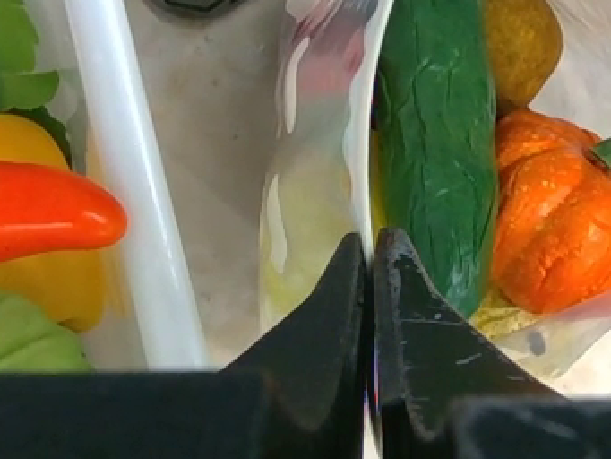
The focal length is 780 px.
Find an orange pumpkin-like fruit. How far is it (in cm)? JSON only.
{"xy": [583, 217], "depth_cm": 24.7}
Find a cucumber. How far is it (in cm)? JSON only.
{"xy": [434, 92], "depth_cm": 24.4}
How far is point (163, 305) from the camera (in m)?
0.185
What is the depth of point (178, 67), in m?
0.337
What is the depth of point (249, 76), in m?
0.346
